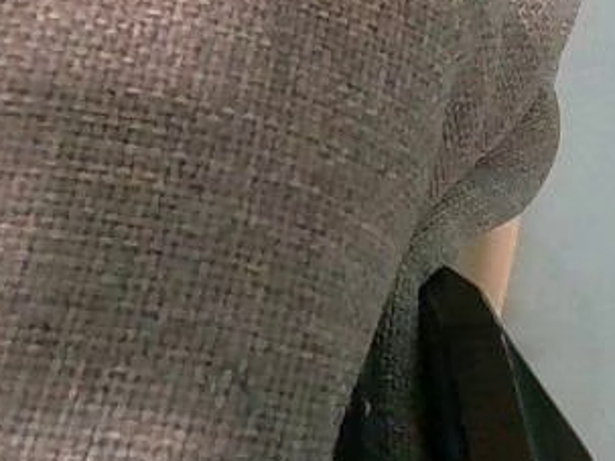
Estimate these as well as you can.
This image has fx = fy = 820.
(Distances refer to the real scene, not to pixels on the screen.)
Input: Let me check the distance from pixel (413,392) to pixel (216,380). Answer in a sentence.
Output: Measured in 3D, the distance from pixel (413,392) to pixel (216,380) is 0.028 m.
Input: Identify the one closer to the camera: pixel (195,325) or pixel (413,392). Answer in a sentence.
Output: Of pixel (195,325) and pixel (413,392), the camera is closer to pixel (195,325).
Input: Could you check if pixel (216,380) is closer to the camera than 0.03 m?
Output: No.
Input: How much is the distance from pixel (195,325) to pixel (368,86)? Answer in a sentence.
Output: As the crow flies, pixel (195,325) to pixel (368,86) is 0.024 m.
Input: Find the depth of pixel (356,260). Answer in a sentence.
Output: In this image, the depth of pixel (356,260) is roughly 0.067 m.
